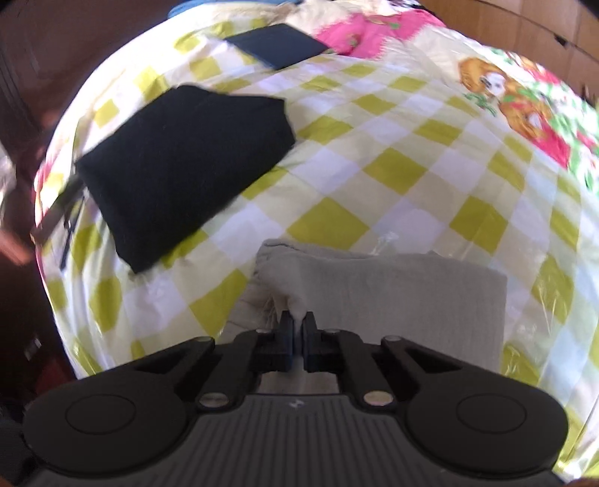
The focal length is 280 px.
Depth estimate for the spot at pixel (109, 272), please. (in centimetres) approx. 26.2 centimetres
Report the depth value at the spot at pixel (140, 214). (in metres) approx. 0.243 metres
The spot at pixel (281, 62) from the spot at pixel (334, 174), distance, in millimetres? approx. 379 millimetres
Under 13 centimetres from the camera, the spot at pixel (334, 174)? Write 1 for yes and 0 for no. 0
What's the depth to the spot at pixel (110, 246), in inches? approx. 11.1 inches
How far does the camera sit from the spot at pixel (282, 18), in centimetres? approx. 56.6 centimetres
